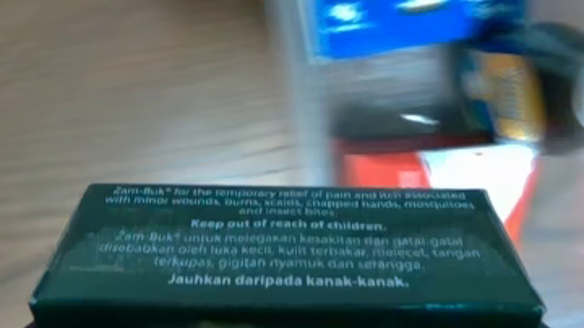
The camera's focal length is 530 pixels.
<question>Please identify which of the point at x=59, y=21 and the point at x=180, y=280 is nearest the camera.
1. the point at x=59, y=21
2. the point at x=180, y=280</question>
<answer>2. the point at x=180, y=280</answer>
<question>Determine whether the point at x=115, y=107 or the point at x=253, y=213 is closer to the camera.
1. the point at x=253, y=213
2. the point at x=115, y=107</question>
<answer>1. the point at x=253, y=213</answer>
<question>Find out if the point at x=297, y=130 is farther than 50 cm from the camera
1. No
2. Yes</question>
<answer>1. No</answer>
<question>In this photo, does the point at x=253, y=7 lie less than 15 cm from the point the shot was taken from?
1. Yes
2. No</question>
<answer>2. No</answer>
